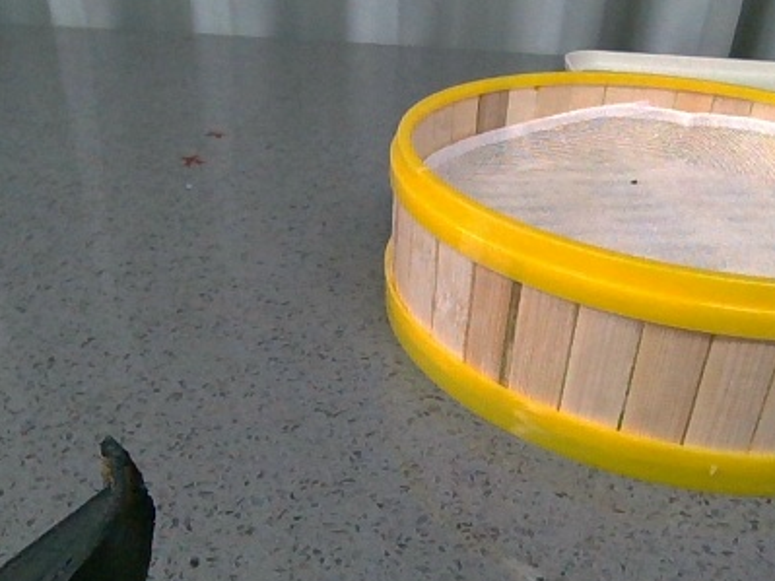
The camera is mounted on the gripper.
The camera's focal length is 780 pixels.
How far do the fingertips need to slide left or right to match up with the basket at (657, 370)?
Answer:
Right 60 mm
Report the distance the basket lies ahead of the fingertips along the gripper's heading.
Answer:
97 mm
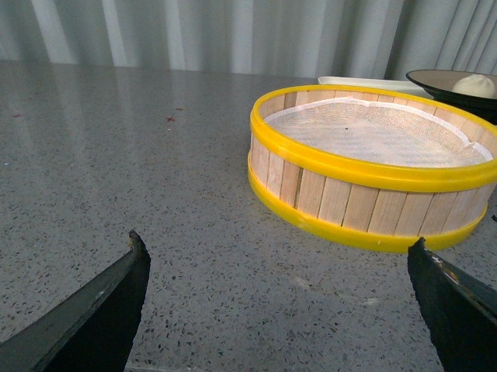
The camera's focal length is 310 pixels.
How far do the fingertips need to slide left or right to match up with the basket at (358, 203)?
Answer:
Right 65 mm
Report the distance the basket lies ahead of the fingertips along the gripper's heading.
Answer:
98 mm
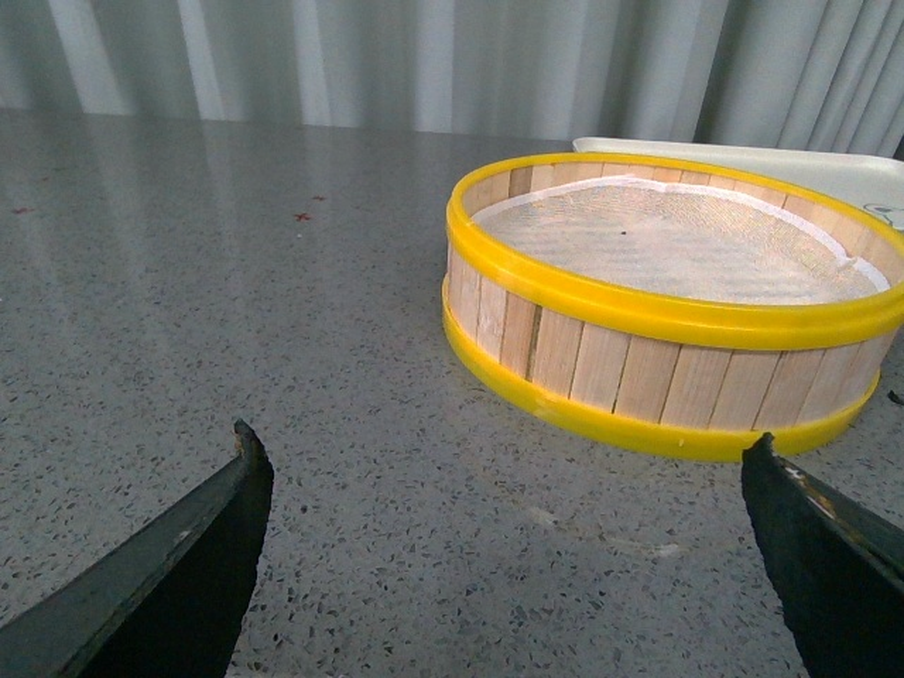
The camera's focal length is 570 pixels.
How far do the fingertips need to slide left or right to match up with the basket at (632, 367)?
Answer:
Right 58 mm
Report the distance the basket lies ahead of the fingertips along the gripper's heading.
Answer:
98 mm
